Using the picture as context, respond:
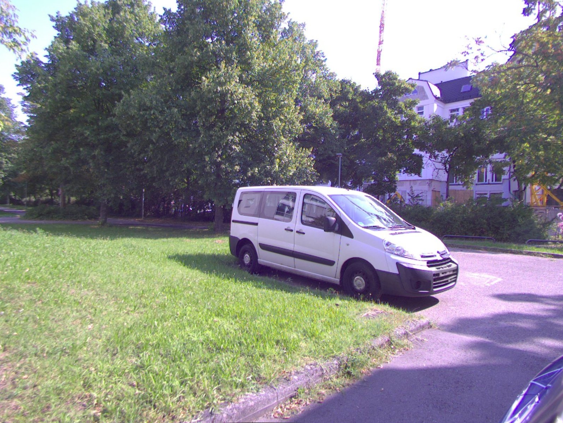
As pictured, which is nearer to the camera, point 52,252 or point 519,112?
point 52,252

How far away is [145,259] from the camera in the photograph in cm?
699

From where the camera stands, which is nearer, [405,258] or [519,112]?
[405,258]

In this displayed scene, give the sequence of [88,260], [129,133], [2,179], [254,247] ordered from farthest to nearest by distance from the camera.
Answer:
1. [2,179]
2. [129,133]
3. [254,247]
4. [88,260]

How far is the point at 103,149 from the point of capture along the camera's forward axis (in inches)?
688

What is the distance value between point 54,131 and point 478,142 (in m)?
23.8

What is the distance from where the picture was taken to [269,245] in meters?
7.24

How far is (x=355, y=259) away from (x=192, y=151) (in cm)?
1039

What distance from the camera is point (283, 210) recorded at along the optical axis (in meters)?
7.61

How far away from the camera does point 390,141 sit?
22152 millimetres

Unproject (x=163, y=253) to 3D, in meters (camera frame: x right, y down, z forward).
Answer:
(-2.74, 0.94, 8.00)

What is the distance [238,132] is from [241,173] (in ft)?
5.37

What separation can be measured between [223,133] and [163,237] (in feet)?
15.1

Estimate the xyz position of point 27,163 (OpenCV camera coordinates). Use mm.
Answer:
(-13838, -2541, 18241)

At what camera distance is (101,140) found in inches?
682

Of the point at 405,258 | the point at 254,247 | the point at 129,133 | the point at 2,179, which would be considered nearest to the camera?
the point at 405,258

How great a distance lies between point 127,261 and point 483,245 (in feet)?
41.6

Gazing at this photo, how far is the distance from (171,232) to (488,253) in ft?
41.0

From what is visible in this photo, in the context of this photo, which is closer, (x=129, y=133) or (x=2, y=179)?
(x=129, y=133)

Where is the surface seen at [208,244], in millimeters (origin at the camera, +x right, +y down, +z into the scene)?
(-2394, 1036, 11270)

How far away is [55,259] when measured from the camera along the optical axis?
545 centimetres

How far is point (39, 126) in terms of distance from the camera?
16.6m

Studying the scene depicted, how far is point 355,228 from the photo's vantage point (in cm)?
578
